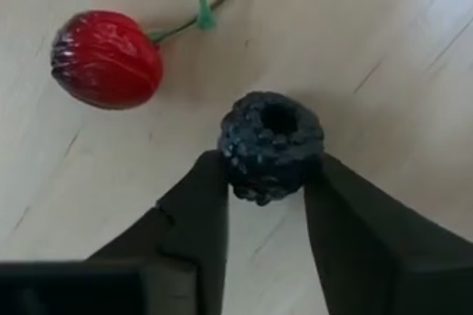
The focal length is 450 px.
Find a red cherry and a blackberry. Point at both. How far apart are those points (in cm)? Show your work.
Red cherry: at (106, 62), depth: about 10.1 cm
Blackberry: at (270, 141), depth: about 9.8 cm
Gap in the image plane: about 4.1 cm
Depth gap = 10.1 - 9.8 = 0.3 cm
Straight-line distance = sqrt(gap in the image plane^2 + depth gap^2) = sqrt(4.1^2 + 0.3^2) = 4.1 cm
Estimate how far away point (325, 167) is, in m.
0.095
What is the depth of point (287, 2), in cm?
11.7
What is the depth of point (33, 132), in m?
0.133
